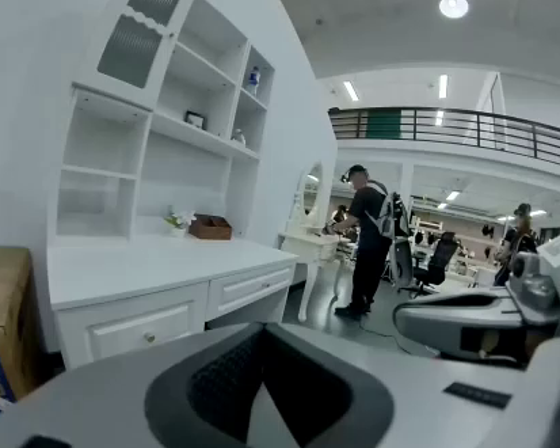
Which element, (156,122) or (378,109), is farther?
(378,109)

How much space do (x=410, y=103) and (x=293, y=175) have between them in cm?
428.9

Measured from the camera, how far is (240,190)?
1.270 meters

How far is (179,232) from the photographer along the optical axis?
917 millimetres

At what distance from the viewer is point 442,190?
4.043 metres

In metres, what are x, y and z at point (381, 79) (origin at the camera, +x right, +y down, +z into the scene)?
(2.537, -3.490, 4.173)

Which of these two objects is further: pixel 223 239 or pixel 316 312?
pixel 316 312

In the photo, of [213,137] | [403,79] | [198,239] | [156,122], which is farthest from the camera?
[403,79]

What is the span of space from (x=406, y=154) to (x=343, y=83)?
249.2 centimetres

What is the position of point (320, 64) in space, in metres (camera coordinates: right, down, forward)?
(1.068, -3.886, 4.268)

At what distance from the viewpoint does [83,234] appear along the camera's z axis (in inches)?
22.72

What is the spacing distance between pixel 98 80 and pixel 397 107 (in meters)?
5.332

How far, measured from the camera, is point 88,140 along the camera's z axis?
59.8cm

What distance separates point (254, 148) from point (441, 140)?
4.568 m

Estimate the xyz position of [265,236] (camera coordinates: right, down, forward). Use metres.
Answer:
(-0.128, 0.112, 1.764)

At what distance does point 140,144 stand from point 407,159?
4689 millimetres

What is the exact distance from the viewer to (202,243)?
903mm

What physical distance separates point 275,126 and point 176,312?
1.487 meters

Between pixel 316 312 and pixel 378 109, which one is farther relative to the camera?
pixel 378 109

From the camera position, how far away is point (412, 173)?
387.6 cm

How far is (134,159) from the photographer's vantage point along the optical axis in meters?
0.621

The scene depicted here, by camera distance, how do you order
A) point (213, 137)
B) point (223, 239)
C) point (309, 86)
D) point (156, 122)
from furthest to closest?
point (309, 86) > point (223, 239) > point (213, 137) > point (156, 122)

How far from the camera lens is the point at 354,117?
4.555 metres
